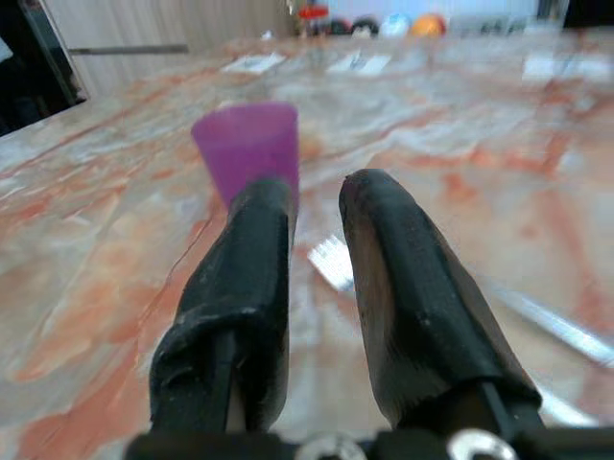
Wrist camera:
measured depth of the surface at (x=487, y=108) = 443 millimetres
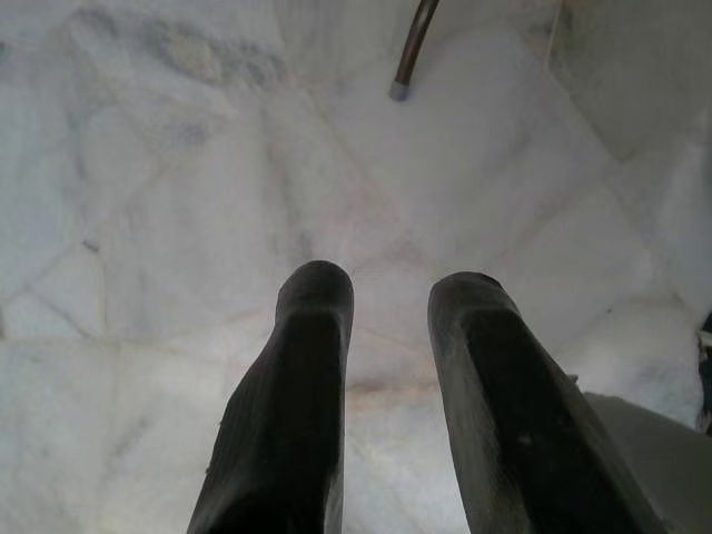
measured depth of the floor at (x=166, y=166) = 710 millimetres
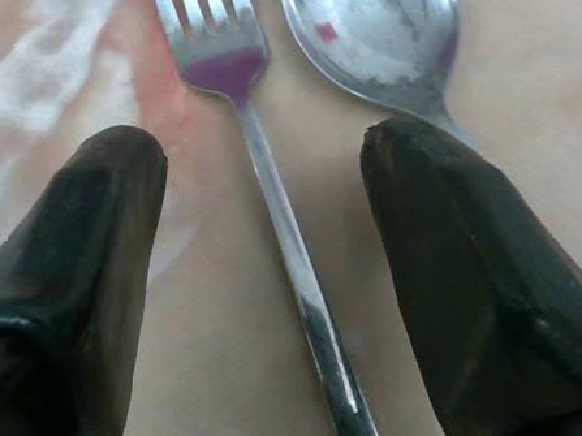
measured depth of the fork at (x=233, y=77) = 126 millimetres
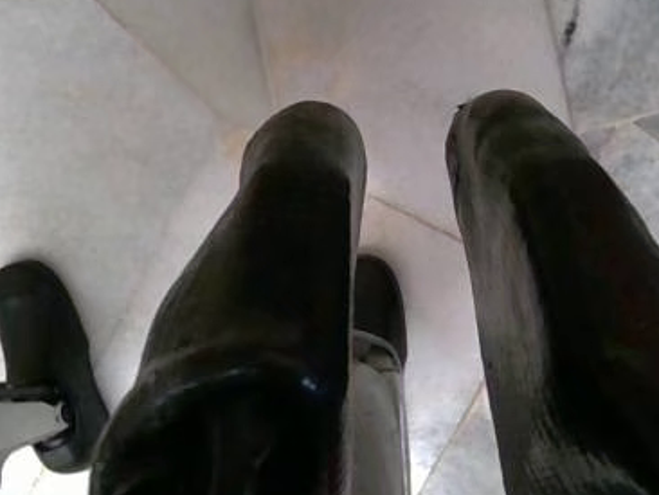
measured depth of the surface at (x=566, y=65) = 627 millimetres
